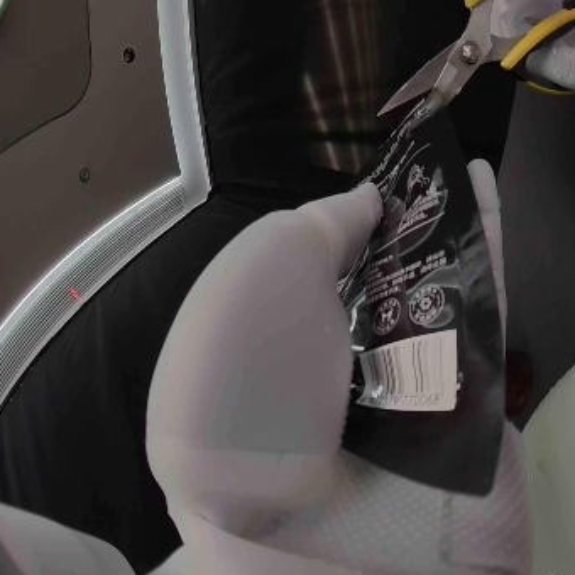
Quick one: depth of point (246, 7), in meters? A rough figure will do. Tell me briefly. The camera sees point (246, 7) at a depth of 0.77 meters.
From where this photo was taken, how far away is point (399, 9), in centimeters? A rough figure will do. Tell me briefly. From where the picture was taken, point (399, 9) is about 53 centimeters away.
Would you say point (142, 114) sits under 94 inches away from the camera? Yes.
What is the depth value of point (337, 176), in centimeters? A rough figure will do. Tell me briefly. From the lens, point (337, 176) is about 109 centimeters away.
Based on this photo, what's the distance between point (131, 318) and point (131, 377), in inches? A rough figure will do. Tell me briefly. As the crow flies, point (131, 318) to point (131, 377) is 11 inches.
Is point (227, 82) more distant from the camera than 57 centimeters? Yes.
